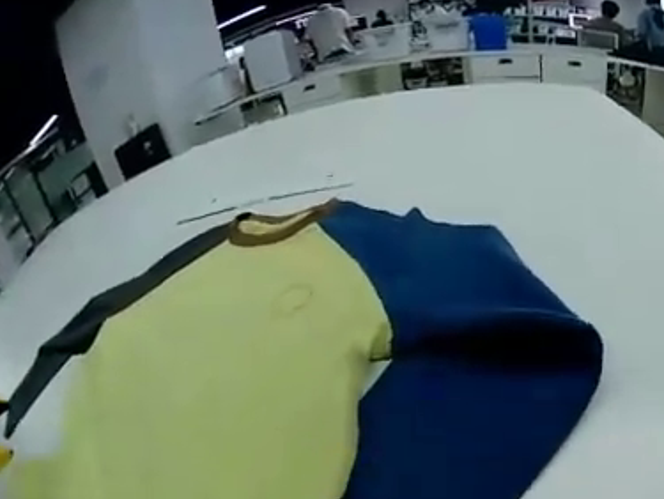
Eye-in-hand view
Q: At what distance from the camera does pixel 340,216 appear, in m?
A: It's 0.368 metres away.
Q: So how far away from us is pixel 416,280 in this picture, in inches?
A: About 9.8 inches.
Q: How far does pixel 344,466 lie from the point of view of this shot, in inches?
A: 6.0 inches from the camera.
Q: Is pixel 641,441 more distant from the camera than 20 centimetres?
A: No
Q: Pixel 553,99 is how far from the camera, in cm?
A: That's 63.9 centimetres.
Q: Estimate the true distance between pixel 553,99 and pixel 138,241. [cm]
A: Somewhere around 81.9 centimetres.
